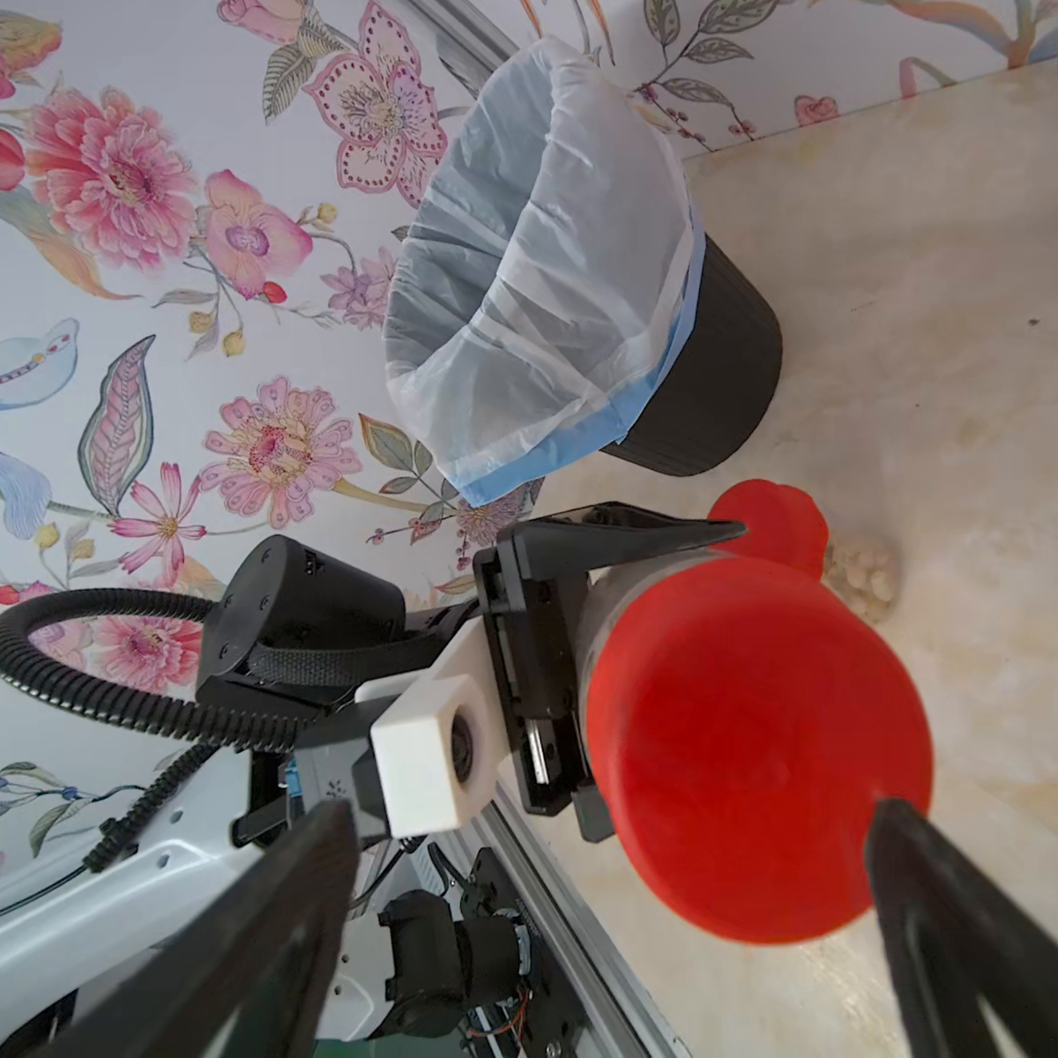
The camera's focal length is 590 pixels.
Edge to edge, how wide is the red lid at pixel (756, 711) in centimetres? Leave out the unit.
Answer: 6.1
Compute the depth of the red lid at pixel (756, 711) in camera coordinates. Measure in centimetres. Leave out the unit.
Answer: 11.2
